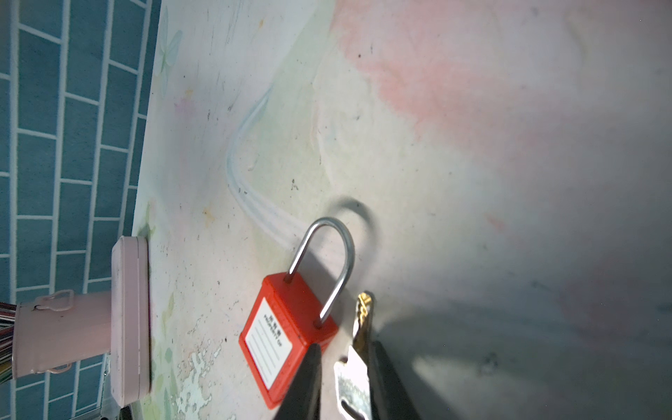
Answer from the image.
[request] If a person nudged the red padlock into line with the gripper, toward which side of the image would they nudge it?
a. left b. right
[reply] b
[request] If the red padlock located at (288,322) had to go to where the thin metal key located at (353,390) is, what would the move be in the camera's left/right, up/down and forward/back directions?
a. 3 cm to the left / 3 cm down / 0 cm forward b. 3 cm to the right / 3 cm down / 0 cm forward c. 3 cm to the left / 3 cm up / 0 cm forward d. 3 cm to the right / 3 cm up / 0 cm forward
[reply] b
